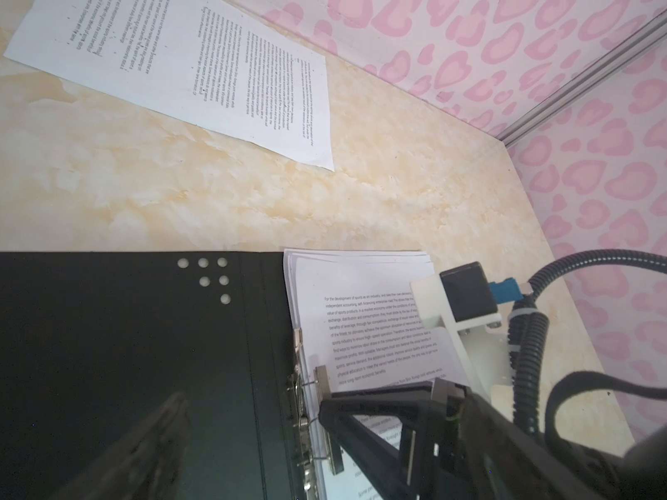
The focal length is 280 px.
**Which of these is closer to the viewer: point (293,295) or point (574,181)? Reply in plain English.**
The closer one is point (293,295).

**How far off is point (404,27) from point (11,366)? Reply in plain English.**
Close to 0.606 meters.

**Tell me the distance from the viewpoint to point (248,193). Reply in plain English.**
0.275 meters.

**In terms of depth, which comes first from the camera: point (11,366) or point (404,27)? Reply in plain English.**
Pretty sure it's point (11,366).

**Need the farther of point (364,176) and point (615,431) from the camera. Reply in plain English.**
Looks like point (615,431).

